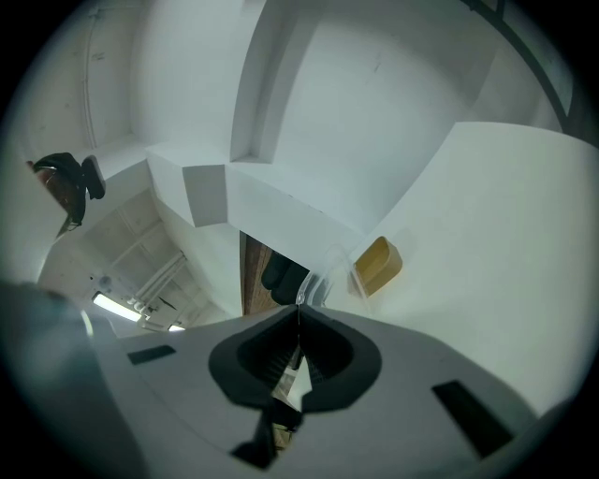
(1) Find any tray. Give the pixel, then the depth in cm. Return JSON.
Solution: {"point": [378, 264], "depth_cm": 35.5}
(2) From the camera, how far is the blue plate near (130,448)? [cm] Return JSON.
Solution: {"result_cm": null}
(3) how far is the spot at pixel (267,188) from the spot at pixel (267,138) in real life
[cm] Return JSON.
Solution: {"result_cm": 28.6}
